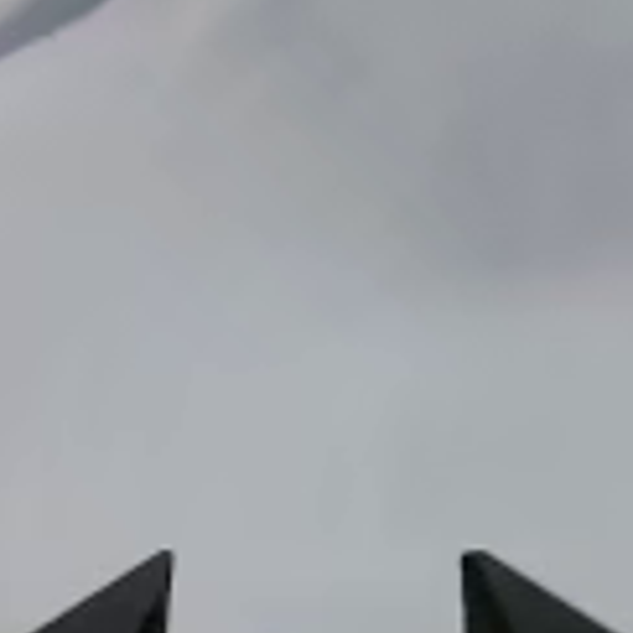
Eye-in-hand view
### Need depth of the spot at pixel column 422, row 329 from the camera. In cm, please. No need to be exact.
Estimated at 27 cm.

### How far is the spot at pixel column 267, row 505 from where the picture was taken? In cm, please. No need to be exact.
The depth is 31 cm.

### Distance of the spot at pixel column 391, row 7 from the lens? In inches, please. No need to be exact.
It's 10 in away.

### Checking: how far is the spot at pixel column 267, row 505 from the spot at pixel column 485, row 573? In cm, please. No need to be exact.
Just about 13 cm.

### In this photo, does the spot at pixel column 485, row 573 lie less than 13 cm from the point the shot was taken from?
no

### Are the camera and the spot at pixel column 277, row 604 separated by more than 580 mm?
no

